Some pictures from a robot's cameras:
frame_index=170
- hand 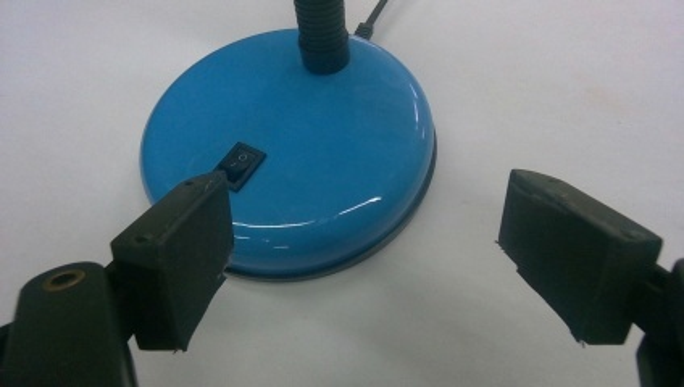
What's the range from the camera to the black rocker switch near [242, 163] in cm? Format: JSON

{"answer_cm": 14.5}

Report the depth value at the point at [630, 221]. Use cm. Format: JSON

{"answer_cm": 6.9}

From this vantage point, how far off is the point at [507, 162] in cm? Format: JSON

{"answer_cm": 17.0}

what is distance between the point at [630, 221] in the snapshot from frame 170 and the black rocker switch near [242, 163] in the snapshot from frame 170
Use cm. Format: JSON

{"answer_cm": 12.6}

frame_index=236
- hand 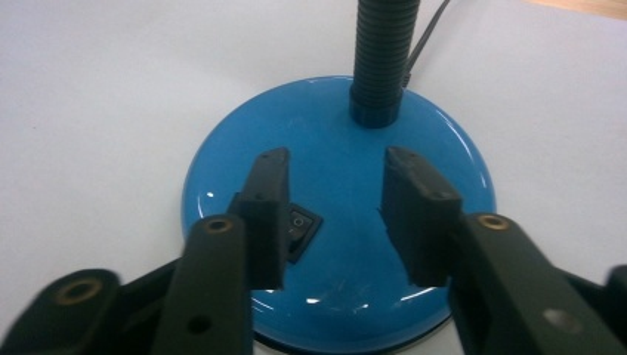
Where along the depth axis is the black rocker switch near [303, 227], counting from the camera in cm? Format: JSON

{"answer_cm": 12.4}

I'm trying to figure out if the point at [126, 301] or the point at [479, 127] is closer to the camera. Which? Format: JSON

{"answer": "point at [126, 301]"}

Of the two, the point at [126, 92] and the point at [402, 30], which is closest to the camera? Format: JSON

{"answer": "point at [402, 30]"}

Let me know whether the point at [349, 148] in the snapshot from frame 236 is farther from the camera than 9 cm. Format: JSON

{"answer": true}

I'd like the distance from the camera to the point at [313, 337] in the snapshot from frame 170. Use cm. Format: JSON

{"answer_cm": 13.3}

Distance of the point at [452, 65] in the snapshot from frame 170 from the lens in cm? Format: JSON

{"answer_cm": 20.8}

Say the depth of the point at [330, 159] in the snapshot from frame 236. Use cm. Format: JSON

{"answer_cm": 14.3}

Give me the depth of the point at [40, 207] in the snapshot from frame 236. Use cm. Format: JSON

{"answer_cm": 16.3}

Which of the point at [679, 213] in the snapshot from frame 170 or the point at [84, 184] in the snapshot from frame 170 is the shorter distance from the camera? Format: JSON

{"answer": "point at [679, 213] in the snapshot from frame 170"}

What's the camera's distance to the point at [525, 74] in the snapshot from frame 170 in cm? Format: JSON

{"answer_cm": 20.0}

